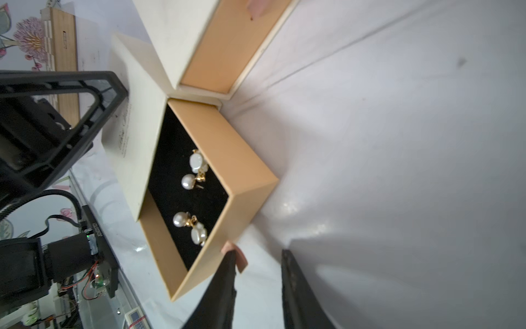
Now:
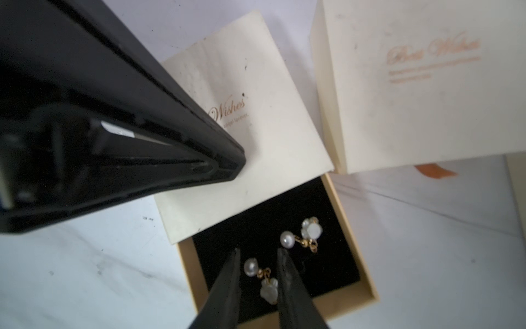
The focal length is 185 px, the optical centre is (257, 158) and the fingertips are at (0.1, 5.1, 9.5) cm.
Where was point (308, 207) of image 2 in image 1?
[181, 143]
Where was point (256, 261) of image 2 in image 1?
[185, 213]
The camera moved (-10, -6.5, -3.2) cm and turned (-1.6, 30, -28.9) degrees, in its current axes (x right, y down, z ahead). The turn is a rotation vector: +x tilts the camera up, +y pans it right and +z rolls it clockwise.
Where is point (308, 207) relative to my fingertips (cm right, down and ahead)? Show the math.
Match in image 1: (181, 143)
Lens distortion: small
Corrected for the turn = (181, 143) rotated by (1.6, -30, 28.9) degrees = (55, 46)
Shift in x = 55 - 308 = -253 px
Pixels from centre = 55 - 257 = -202 px
Depth = (focal length * move right - pixels from centre * move ahead) / shift = (185 * (-10) - (-202) * (-3.2)) / (-253) = (-1850 - 646.4) / (-253) = -2496.4 / (-253) = 9.9 cm
Right of the camera: about 2.7 cm
Down from the camera: about 2.4 cm
From the fingertips = (right, down, depth) - fingertips = (2.7, 2.4, 9.9) - (0.1, 5.1, 9.5) = (2.6, -2.7, 0.4) cm
Between the fingers? no
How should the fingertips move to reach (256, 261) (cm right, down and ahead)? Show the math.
Match in image 1: (185, 213)
Lens distortion: small
Corrected for the turn = (185, 213) rotated by (1.6, -30, 28.9) degrees = (0, 139)
Shift in x = 0 - 256 = -256 px
Pixels from centre = 0 - 257 = -257 px
Depth = (focal length * move right - pixels from centre * move ahead) / shift = (185 * (-10) - (-257) * (-3.2)) / (-256) = (-1850 - 822.4) / (-256) = -2672.4 / (-256) = 10.4 cm
Right of the camera: about -0.1 cm
Down from the camera: about 5.4 cm
From the fingertips = (right, down, depth) - fingertips = (-0.1, 5.4, 10.4) - (0.1, 5.1, 9.5) = (-0.2, 0.3, 0.9) cm
Between the fingers? maybe
